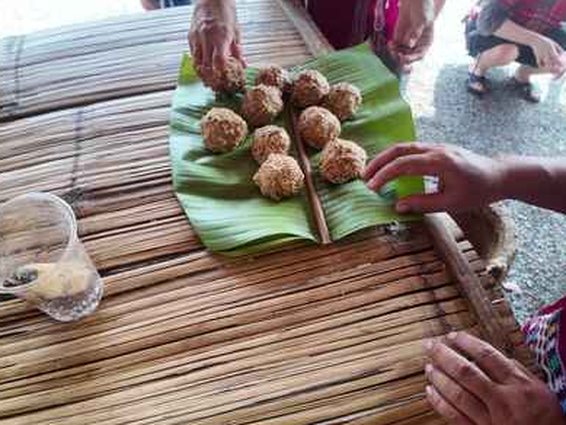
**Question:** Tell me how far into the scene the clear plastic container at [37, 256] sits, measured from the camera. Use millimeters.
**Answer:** Approximately 686 millimeters.

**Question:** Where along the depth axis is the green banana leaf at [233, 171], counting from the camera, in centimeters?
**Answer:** 79.9 centimeters, roughly.

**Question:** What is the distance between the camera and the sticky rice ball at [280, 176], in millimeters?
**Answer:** Somewhere near 735 millimeters.

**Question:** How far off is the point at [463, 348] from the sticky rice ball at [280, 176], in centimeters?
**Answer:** Best guess: 29.5 centimeters.

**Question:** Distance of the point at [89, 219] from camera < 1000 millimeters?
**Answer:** yes

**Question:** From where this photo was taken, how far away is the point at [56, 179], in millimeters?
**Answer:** It's about 785 millimeters away.

